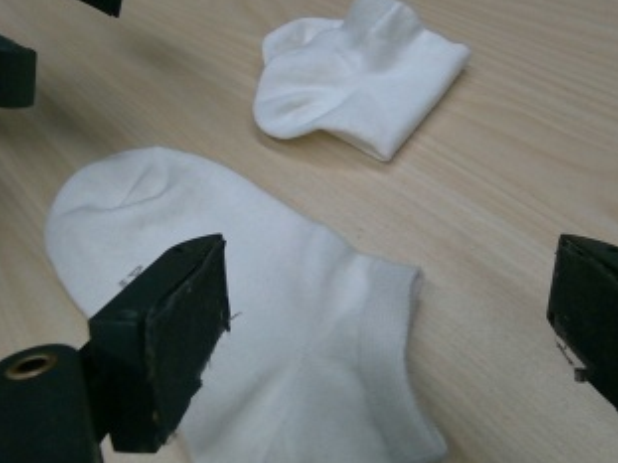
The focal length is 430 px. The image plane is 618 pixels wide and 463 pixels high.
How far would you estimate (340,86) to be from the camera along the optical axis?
210mm

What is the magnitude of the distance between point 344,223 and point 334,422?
7.6cm

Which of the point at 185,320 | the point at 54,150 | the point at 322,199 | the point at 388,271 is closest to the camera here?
the point at 185,320

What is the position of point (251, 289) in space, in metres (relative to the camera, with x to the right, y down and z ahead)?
(-0.020, 0.021, 0.159)

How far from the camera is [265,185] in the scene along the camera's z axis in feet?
0.631

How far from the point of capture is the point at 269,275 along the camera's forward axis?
0.529 feet

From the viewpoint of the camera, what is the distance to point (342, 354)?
138 mm

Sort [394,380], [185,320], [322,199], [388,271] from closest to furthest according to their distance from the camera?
[185,320]
[394,380]
[388,271]
[322,199]

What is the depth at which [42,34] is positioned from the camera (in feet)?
0.961

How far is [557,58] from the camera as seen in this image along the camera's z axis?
0.214 m

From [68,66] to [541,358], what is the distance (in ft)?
0.953

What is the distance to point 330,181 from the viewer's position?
188 mm

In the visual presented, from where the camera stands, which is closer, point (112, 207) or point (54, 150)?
point (112, 207)

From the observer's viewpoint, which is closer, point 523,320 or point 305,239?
point 523,320

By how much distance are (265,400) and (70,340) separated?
7.8 centimetres

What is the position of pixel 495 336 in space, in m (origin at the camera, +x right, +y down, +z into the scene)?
(0.063, 0.035, 0.139)

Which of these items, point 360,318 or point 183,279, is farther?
point 360,318

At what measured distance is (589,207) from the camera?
0.161 m

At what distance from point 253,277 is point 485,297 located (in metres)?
0.084

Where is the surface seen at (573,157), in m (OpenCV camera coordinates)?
(0.114, -0.032, 0.176)

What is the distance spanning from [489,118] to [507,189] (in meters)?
0.044

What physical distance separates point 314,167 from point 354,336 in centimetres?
8.4

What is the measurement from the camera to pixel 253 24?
10.57 inches
